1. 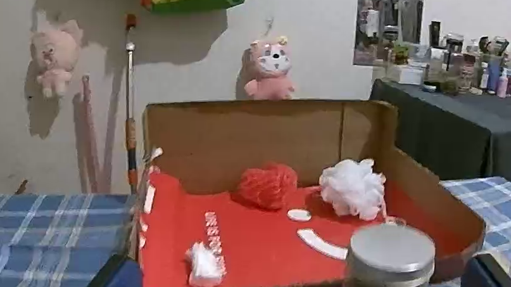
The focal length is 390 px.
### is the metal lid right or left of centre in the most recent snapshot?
right

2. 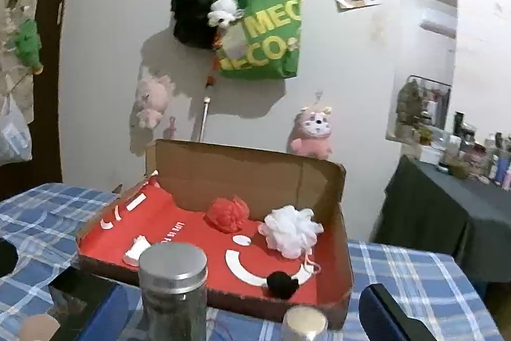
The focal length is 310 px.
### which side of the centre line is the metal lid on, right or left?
left

